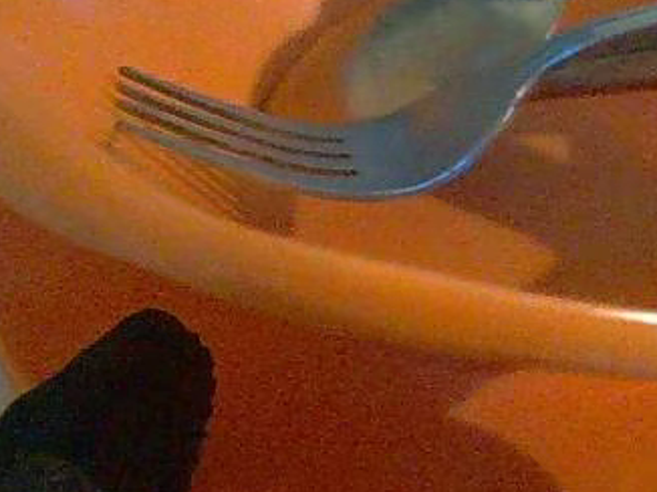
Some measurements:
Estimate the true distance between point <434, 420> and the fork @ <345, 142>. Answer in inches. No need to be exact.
Straight line: 2 inches.
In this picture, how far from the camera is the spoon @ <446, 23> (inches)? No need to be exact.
The camera is 6 inches from the spoon @ <446, 23>.
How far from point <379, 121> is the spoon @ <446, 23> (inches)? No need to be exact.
Looks like 1 inch.
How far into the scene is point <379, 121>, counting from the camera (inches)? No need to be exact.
Its depth is about 5 inches.
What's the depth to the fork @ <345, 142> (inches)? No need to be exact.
5 inches or so.
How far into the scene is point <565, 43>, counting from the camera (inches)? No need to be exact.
Point <565, 43> sits about 5 inches away.
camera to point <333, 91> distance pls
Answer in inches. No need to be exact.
About 6 inches from the camera.
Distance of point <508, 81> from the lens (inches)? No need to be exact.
Looks like 5 inches.
